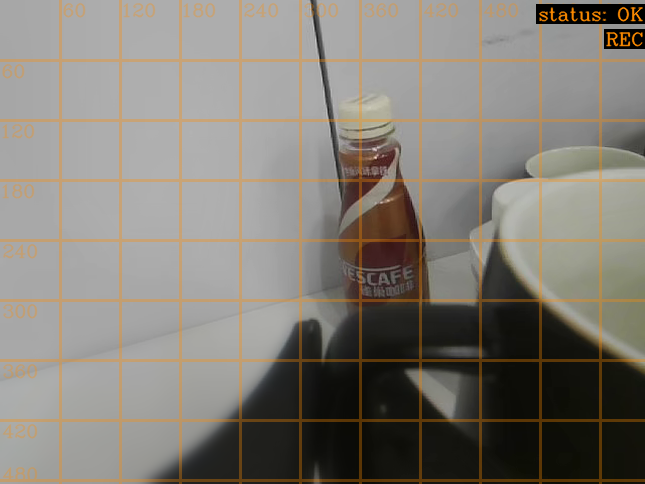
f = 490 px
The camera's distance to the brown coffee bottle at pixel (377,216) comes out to 295 mm.
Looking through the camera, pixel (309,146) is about 358 mm away.
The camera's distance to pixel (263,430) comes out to 74 mm.
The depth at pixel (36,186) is 323 mm.
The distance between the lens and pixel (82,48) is 299 mm.
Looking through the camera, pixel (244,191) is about 358 mm away.
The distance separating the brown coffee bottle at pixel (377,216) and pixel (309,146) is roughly 91 mm.
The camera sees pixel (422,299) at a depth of 323 mm.
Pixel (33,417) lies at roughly 326 mm from the camera.
